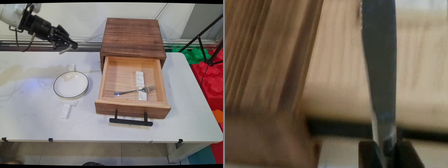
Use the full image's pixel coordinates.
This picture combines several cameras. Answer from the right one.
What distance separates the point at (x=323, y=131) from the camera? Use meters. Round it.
Depth: 0.42 m.

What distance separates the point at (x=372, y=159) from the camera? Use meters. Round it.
Depth: 0.16 m.

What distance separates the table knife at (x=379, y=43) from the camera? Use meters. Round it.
Depth: 0.17 m.

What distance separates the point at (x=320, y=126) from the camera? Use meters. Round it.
Depth: 0.41 m.

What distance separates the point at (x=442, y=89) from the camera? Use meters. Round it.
Depth: 0.49 m.

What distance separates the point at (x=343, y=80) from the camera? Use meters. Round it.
Depth: 0.50 m.

